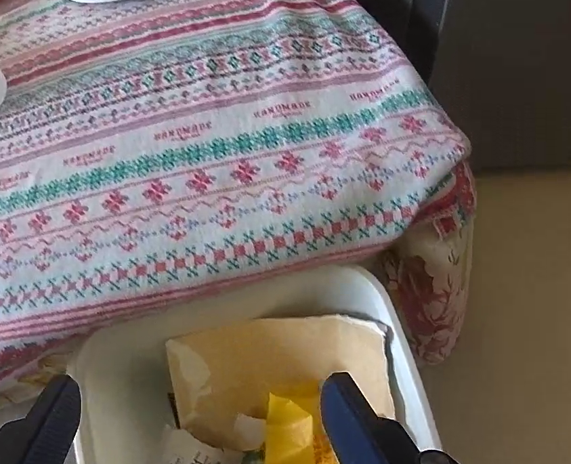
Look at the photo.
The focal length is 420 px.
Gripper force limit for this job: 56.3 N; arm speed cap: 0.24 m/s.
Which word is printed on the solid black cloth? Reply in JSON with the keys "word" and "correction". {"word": "HANDMADE", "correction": "The cloth is not solid black; it is whitish with red, pink, green and blue patterns."}
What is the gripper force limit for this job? The gripper force limit is 56.3 N.
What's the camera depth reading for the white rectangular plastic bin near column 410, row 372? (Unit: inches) roughly 9.8 in
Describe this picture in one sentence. Dark gripper fingers are over an open container holding brown and yellow items, next to a surface draped with a colorful patterned cloth.
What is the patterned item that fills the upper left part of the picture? It is a cloth covering that looks like a tablecloth.
